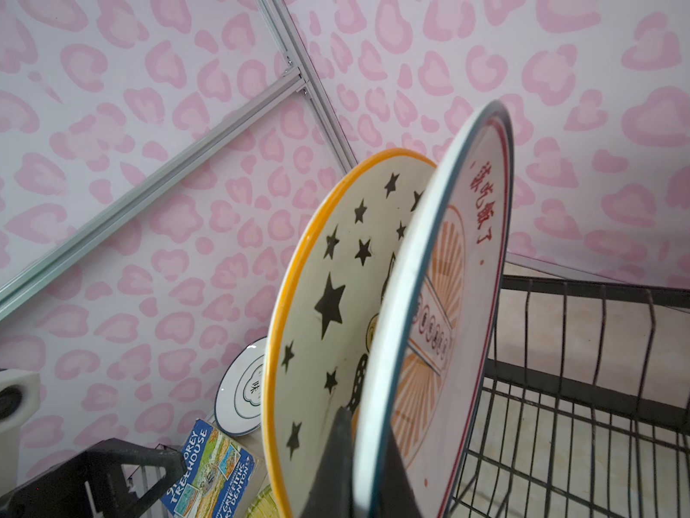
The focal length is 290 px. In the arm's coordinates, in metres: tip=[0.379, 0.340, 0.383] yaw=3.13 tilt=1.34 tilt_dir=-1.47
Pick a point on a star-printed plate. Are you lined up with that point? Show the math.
Star-printed plate: pixel (324, 358)
Where the gripper would land if it went straight down: (419, 484)
Gap right in the image ≈ -0.008 m
Gap up in the image ≈ 0.021 m
Image right, in the arm's axes = (cos(yaw), sin(yaw)) = (cos(3.13), sin(3.13)) = (-1.000, 0.012)
Image up, in the arm's axes = (-sin(yaw), cos(yaw)) = (-0.012, -1.000)
Move = gap right * image right + gap up * image up = -0.008 * (-1.000, 0.012) + 0.021 * (-0.012, -1.000) = (0.008, -0.021) m
Goal = tip + move = (0.379, 0.340) + (0.008, -0.021) = (0.387, 0.319) m
Distance to move = sqrt(0.008^2 + (-0.021)^2) = 0.022 m
Lined up (within 0.02 m)? 0.022 >= 0.02, so no
